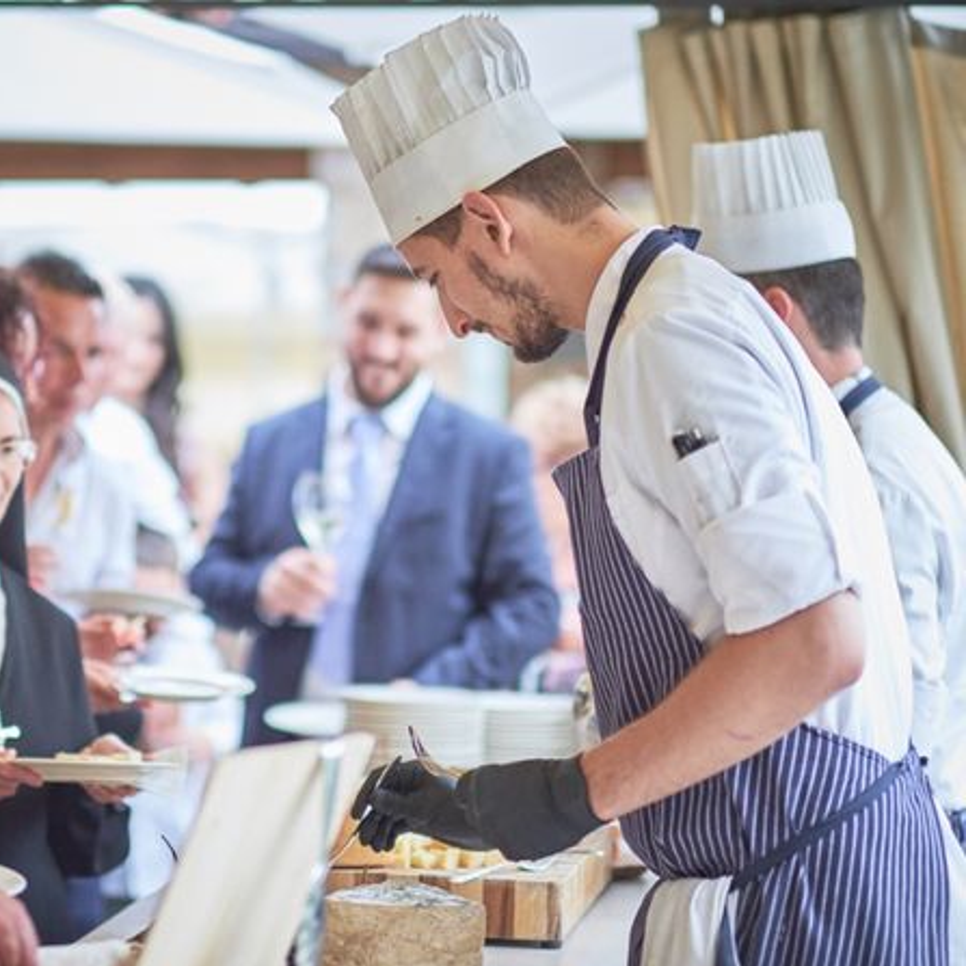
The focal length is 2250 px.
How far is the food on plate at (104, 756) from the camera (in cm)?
284.0
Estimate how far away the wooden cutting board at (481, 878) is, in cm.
287.9
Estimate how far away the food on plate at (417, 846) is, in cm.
296.7
